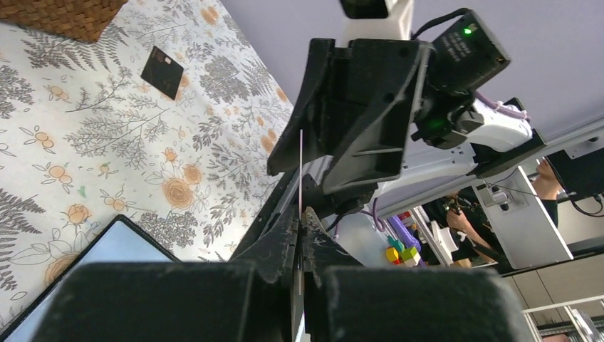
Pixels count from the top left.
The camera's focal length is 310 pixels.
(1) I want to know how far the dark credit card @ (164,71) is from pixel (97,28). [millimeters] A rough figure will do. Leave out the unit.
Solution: 110
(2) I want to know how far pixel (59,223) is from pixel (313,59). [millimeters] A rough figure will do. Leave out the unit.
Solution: 262
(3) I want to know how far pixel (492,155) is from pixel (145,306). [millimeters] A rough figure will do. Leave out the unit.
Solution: 586
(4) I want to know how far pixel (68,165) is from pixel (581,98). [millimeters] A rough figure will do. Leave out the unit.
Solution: 977
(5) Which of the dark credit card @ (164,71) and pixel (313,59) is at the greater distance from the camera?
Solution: dark credit card @ (164,71)
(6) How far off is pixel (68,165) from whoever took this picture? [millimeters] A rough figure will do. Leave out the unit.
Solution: 292
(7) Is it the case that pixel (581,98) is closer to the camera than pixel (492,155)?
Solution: no
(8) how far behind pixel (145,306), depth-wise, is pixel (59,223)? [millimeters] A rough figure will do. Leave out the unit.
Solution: 234
